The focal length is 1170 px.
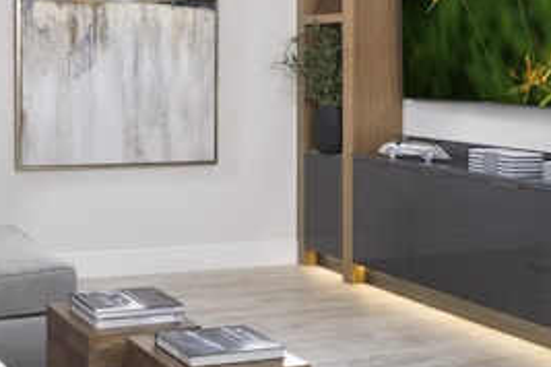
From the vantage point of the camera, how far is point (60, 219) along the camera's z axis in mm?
6488

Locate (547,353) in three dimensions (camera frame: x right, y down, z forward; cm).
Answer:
(113, 70, 494)

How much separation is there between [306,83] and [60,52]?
1411mm

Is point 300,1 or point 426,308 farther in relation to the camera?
point 300,1

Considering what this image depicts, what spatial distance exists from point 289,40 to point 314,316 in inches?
79.2

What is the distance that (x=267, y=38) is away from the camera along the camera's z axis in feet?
22.7

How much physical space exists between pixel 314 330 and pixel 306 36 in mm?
2110

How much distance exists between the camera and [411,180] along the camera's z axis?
5.77 meters

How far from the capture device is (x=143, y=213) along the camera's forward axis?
668 cm

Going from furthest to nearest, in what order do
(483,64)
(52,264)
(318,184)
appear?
(318,184), (483,64), (52,264)

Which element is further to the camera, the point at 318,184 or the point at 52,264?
the point at 318,184

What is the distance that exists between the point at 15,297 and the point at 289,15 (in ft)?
10.5

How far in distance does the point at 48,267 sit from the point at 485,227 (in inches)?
77.4

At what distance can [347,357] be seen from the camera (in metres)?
4.86

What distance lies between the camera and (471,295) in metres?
5.32

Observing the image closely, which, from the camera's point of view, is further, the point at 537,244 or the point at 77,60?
the point at 77,60

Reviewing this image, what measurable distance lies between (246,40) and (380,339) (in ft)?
7.76

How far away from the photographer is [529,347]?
16.5 feet

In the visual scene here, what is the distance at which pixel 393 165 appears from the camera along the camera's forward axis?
5.94m

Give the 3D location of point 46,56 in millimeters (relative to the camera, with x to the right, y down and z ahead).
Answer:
(-1255, -695, 6336)

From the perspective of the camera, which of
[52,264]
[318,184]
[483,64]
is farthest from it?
[318,184]

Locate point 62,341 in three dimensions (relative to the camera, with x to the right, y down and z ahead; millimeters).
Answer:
(-637, 472, 3508)

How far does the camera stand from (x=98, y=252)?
21.6 ft
